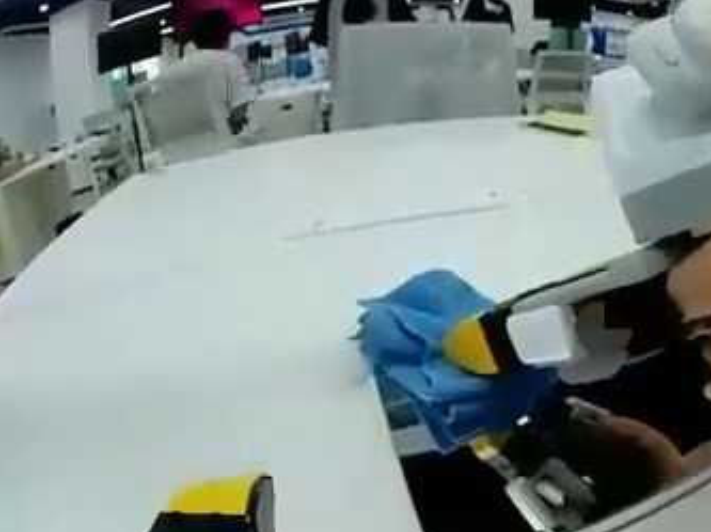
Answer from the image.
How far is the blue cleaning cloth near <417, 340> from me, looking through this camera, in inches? Roughly 9.1 inches from the viewpoint.
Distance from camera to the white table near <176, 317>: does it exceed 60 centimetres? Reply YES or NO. NO
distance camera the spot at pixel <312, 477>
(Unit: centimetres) Roughly 19.7 centimetres from the viewpoint.
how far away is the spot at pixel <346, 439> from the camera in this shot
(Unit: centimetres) Around 21.5 centimetres.
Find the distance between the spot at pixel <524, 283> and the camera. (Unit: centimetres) 31.3 centimetres.
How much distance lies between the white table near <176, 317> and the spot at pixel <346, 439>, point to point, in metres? Straight line: 0.209 metres.
